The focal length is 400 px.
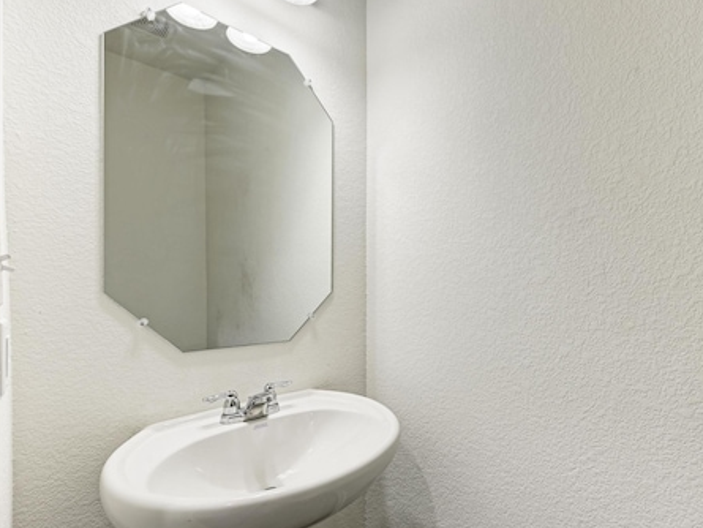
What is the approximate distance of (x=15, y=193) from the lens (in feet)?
2.71

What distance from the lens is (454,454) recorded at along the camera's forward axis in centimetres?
96

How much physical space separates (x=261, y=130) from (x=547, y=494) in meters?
1.14

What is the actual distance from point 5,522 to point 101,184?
2.01 ft

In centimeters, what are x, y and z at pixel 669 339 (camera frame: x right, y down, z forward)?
(55, 13, 61)

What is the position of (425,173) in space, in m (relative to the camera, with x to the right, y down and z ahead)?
(0.21, -0.25, 1.07)

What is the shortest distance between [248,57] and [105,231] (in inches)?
22.6

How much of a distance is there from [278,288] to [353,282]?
9.1 inches

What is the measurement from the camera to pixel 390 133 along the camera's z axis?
119 cm

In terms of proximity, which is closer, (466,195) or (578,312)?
(578,312)

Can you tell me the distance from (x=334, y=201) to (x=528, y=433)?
813mm

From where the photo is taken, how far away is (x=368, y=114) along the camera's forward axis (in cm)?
128

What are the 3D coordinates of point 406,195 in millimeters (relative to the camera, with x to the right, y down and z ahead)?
(167, -194, 1122)

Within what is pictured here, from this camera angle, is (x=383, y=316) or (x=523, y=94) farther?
(x=383, y=316)

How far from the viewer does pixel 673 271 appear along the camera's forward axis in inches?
23.8

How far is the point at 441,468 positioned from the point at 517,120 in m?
0.88

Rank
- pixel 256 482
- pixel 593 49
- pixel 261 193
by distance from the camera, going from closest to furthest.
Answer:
pixel 593 49 < pixel 256 482 < pixel 261 193

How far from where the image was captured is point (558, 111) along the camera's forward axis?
2.55ft

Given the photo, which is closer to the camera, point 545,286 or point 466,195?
point 545,286

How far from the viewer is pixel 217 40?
107 cm

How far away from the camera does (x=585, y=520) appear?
706mm

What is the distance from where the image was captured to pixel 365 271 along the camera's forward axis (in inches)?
49.9

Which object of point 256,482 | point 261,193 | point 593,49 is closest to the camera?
point 593,49
